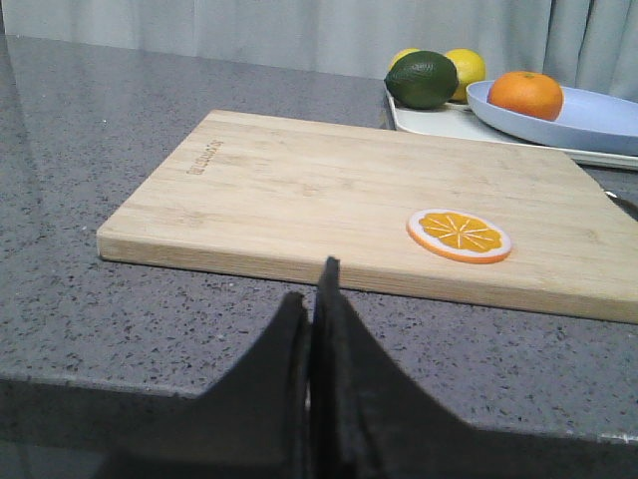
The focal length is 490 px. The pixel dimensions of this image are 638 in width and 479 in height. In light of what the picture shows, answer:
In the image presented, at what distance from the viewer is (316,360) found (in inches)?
4.39

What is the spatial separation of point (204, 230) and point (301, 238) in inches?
2.07

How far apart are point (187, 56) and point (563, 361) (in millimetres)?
702

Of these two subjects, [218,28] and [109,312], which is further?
[218,28]

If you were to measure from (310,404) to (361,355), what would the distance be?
0.03m

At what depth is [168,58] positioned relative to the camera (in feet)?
2.42

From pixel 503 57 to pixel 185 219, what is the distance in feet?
2.09

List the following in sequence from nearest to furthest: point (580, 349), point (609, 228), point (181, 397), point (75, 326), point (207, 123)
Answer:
point (181, 397)
point (75, 326)
point (580, 349)
point (609, 228)
point (207, 123)

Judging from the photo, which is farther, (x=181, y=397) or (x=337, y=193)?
(x=337, y=193)

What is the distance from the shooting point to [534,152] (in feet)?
1.47

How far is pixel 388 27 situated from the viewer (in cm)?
73.0

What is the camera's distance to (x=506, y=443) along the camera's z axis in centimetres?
18.9

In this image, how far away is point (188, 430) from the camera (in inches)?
2.44

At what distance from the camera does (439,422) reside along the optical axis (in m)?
0.07

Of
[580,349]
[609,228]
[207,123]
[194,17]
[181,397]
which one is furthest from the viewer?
[194,17]

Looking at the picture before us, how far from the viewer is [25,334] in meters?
0.21

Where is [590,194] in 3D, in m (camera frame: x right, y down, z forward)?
(0.203, -0.017, 0.370)

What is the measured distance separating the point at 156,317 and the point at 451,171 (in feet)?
0.82

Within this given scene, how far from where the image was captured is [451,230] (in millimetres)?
285

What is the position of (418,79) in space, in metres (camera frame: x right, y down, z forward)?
(0.114, -0.159, 0.567)

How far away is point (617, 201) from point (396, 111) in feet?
0.88

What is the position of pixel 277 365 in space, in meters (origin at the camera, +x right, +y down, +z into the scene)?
(-0.007, 0.026, 0.085)

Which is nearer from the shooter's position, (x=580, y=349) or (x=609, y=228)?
(x=580, y=349)
